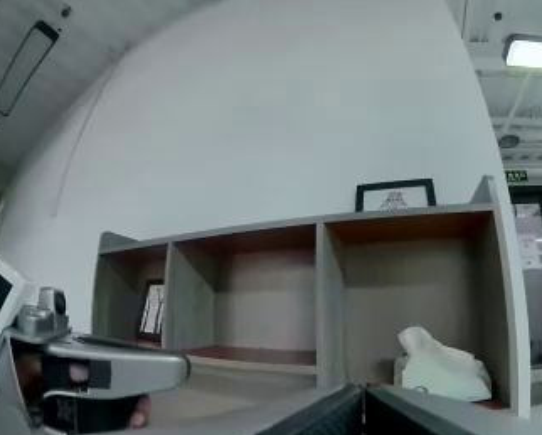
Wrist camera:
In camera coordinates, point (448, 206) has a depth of 28.1 centimetres.
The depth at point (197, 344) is 50.7 centimetres.
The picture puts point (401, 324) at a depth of 36.3 centimetres.
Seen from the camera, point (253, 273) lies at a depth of 55.3 centimetres.
